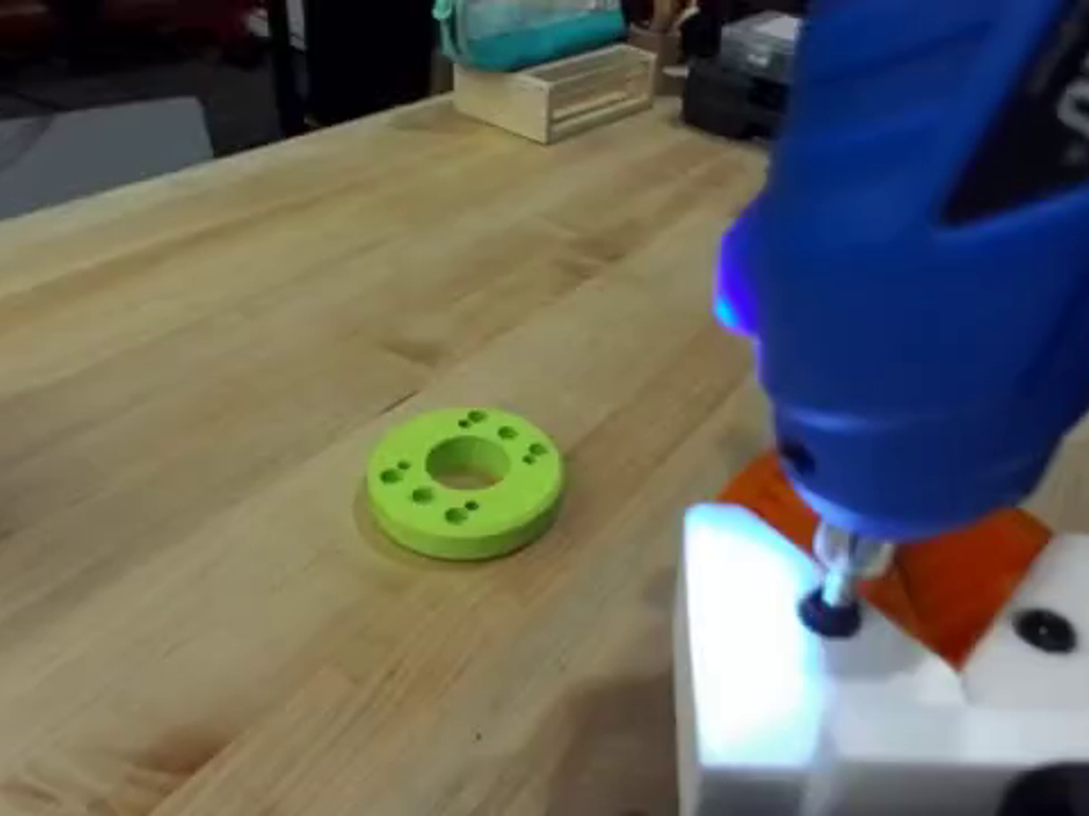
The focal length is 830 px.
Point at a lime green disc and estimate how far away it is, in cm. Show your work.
Location: (463, 472)
Edges: (368, 483), (561, 483)
Apparent span = 561 - 368 = 193 px
Actual span ~ 8.5 cm
Depth = focal length * actual span / apparent span = 830 * 8.5 / 193 = 36.6 cm
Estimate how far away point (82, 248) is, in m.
0.520
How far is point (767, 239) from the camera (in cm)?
9.3
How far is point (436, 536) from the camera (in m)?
0.347
